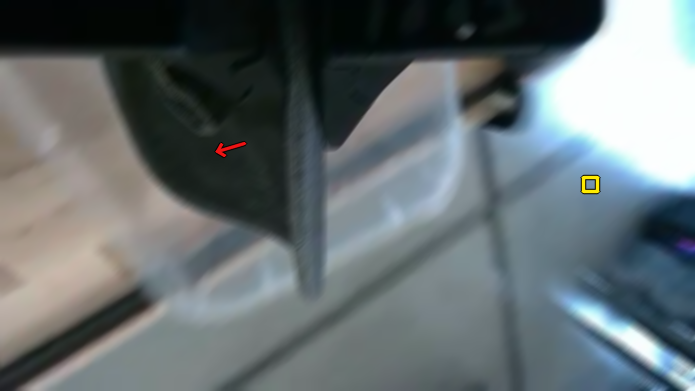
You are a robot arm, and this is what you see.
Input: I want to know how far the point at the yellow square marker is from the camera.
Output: About 221.4 cm.
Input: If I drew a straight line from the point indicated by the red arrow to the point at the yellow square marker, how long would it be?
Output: About 263.0 cm.
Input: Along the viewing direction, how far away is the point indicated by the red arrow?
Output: About 13.6 cm.
